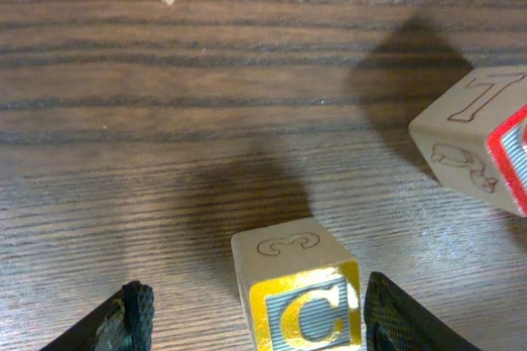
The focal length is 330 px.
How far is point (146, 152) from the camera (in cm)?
9.7
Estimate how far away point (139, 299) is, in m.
0.09
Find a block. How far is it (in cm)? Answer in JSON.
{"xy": [490, 134], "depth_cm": 8.0}
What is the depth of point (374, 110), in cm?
10.6
